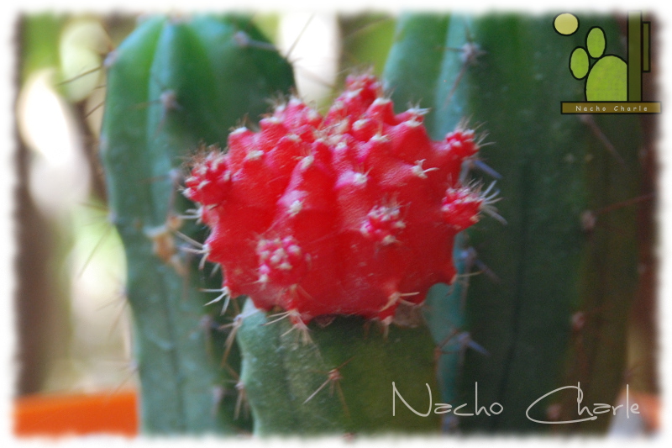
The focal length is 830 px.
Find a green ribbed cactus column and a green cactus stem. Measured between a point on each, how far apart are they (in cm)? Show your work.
Green ribbed cactus column: at (539, 209), depth ≈ 16.4 cm
Green cactus stem: at (147, 200), depth ≈ 17.6 cm
Difference across the image ≈ 8.0 cm
Depth difference = 17.6 - 16.4 = 1.2 cm
Total distance = sqrt(difference across the image^2 + depth difference^2) = sqrt(8.0^2 + 1.2^2) = 8.1 cm
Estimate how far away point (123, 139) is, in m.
0.174
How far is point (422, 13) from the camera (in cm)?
16.8
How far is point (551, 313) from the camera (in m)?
0.166
